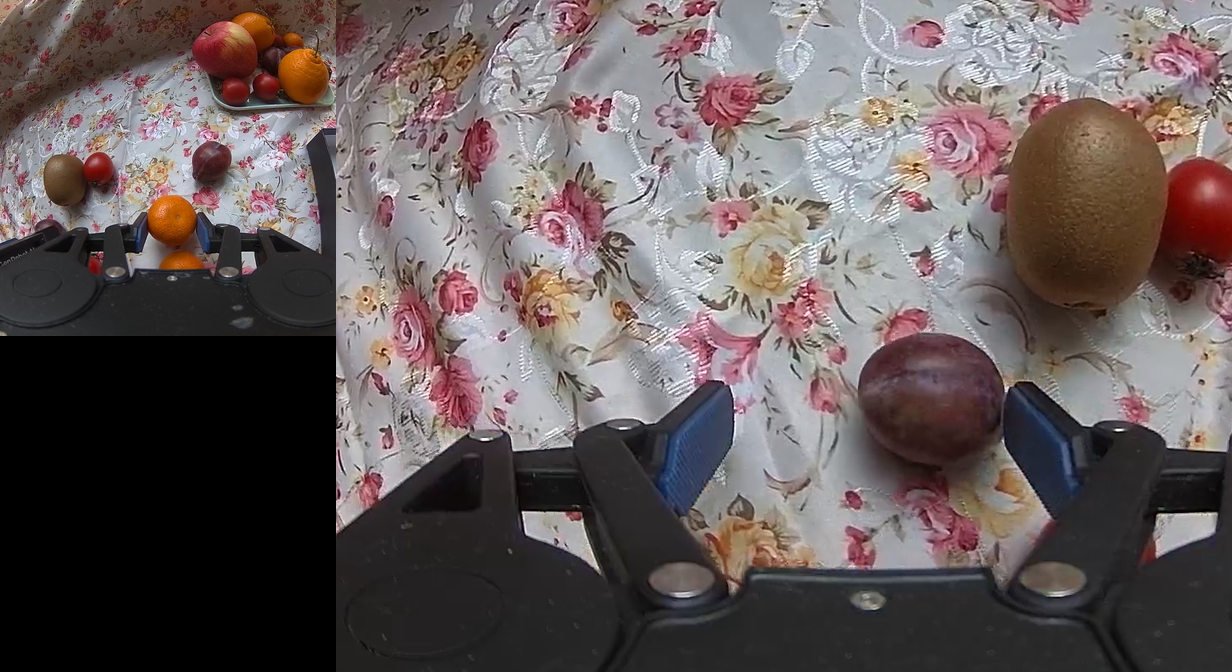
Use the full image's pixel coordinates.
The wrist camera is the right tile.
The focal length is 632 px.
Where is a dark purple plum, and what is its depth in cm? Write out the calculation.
Location: (931, 398)
Opposite edges: (919, 463), (940, 333)
Apparent size = sqrt((940 - 919)^2 + (463 - 333)^2) = 132 px
True size: about 3.4 cm
Depth = focal length * true size / apparent size = 632 * 3.4 / 132 = 16.3 cm
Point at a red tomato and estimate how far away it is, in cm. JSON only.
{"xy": [1207, 213], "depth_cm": 16.7}
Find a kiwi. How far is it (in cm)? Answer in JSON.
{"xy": [1086, 201], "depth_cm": 15.1}
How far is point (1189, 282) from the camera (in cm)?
18.7
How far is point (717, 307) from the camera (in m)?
0.186
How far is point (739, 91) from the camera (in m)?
0.211
